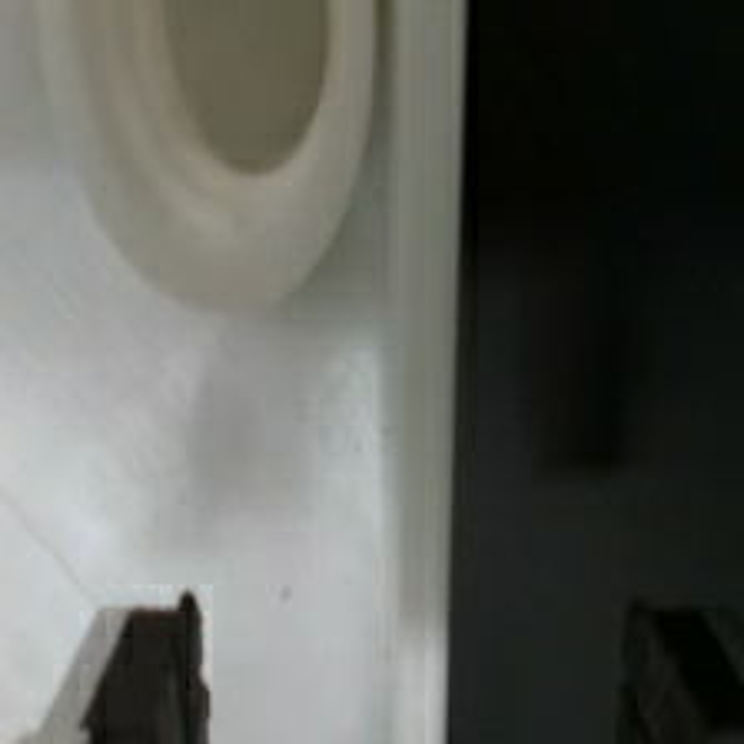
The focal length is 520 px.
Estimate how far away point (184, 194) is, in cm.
8.0
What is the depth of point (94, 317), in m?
0.087
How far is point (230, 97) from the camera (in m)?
0.080
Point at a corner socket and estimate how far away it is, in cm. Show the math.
Location: (234, 134)
Endpoints: (71, 156), (363, 156)
Span in pixels = 363 - 71 = 292 px
Physical span: about 4.3 cm
Distance from the camera = focal length * physical span / span in pixels = 520 * 4.3 / 292 = 7.7 cm
